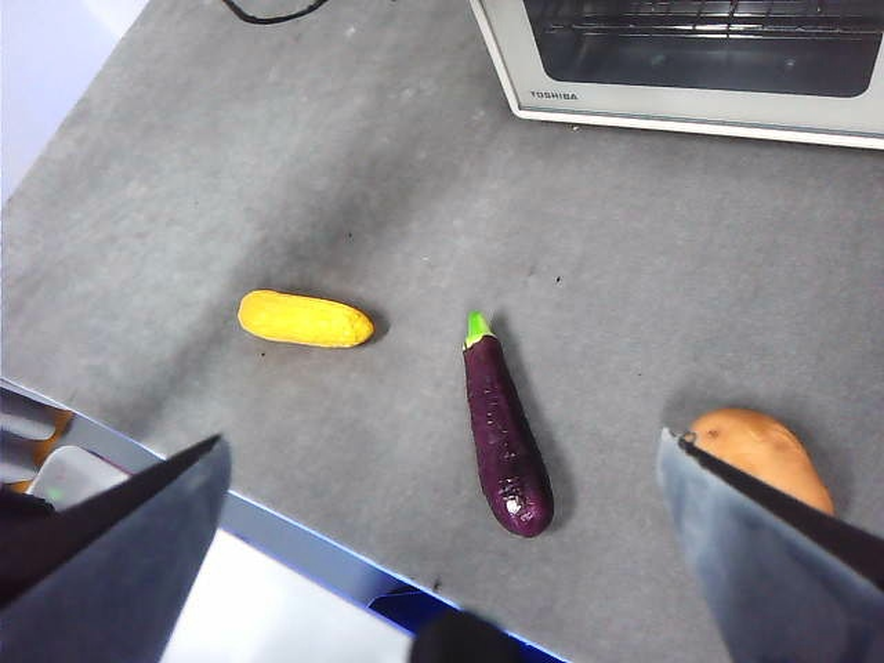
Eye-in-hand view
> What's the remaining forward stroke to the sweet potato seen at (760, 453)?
The sweet potato seen at (760, 453): 18.4 centimetres.
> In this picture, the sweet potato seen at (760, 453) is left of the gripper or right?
Right for the sweet potato seen at (760, 453).
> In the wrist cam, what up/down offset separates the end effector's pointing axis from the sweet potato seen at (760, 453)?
About 11.8 centimetres down.
